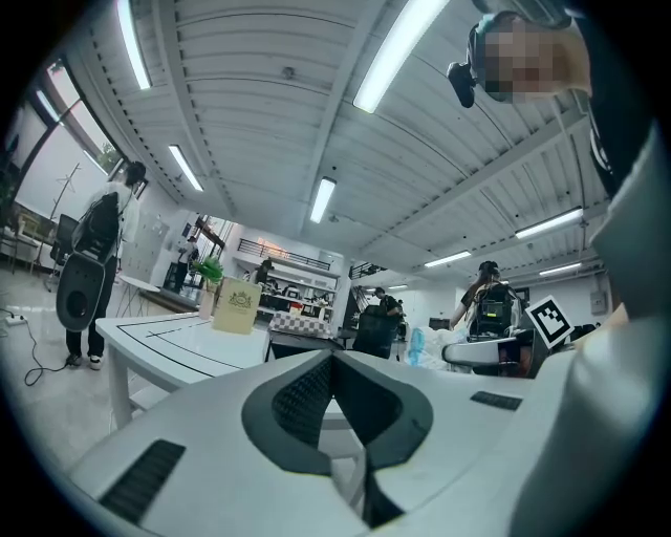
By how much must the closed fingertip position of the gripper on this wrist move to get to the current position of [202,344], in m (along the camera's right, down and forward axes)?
(-0.403, 0.175, 0.251)

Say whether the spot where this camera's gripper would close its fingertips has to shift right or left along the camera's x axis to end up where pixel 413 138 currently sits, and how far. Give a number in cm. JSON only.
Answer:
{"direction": "right", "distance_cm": 90.0}

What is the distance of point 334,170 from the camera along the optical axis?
86.75 inches

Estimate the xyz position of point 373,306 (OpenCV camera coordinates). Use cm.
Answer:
(57.3, 59.8, 234.3)

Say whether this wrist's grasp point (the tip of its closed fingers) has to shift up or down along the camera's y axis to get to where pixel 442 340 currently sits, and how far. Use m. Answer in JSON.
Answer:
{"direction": "down", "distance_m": 0.054}

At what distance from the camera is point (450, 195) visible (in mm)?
1993

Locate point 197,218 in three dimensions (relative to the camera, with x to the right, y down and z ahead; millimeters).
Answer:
(-4679, -1659, 4228)

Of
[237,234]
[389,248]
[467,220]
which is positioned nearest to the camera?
[467,220]

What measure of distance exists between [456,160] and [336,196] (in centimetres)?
200.5

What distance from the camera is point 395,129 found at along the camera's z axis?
4.598 ft

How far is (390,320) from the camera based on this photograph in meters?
2.143

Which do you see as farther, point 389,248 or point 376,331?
point 389,248

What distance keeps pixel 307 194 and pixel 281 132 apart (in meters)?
1.077

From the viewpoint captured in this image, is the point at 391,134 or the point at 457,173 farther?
the point at 457,173

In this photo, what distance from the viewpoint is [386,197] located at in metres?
2.553

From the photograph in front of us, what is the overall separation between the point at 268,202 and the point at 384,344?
3.608 meters

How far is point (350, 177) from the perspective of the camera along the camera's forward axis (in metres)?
2.285

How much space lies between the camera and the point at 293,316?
219.1 cm

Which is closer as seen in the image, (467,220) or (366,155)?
(366,155)

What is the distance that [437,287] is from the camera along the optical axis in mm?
5007

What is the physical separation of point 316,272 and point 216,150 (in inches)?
131.73

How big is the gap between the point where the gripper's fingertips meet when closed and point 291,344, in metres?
0.392

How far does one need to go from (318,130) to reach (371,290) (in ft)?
15.162

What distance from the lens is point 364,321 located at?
2.283 metres

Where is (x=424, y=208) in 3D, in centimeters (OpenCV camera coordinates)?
(156.6, -106.2, 251.9)

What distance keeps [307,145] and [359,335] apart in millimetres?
2803

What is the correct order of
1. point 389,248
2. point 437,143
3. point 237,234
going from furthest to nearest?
point 237,234 > point 389,248 > point 437,143
